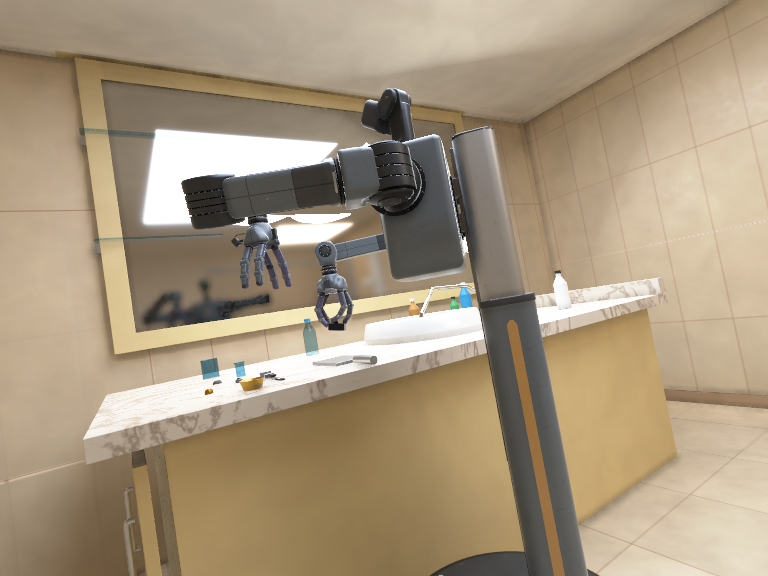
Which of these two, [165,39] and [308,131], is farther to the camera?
[308,131]

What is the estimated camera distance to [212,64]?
2392 millimetres

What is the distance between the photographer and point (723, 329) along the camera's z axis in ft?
9.471

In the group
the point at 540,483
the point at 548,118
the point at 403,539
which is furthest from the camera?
the point at 548,118

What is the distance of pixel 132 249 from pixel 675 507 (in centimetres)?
281.4

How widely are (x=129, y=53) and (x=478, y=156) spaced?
219.7 centimetres

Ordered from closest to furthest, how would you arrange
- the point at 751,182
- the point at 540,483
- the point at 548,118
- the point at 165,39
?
the point at 540,483 → the point at 165,39 → the point at 751,182 → the point at 548,118

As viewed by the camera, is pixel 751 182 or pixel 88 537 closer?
pixel 88 537

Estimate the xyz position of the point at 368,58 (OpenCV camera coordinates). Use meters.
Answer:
(-0.096, -1.419, 2.588)

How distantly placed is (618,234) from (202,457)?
344.1cm

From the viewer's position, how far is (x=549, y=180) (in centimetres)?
388.0

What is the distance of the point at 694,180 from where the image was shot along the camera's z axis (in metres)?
2.929

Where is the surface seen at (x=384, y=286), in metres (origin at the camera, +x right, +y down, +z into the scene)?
(0.003, -0.010, 2.915)

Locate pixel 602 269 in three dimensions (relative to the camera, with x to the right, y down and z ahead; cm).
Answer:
(185.6, -15.7, 355.5)

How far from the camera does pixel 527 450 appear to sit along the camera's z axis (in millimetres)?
890

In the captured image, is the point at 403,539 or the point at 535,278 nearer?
the point at 403,539

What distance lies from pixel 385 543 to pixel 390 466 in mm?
228

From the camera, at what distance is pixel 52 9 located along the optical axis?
184.2cm

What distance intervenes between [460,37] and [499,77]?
26.70 inches

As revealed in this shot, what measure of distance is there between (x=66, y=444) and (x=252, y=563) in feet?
4.577

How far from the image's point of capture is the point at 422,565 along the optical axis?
137.4 centimetres

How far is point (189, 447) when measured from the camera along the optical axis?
1.072 meters

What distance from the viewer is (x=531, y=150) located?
157.67 inches
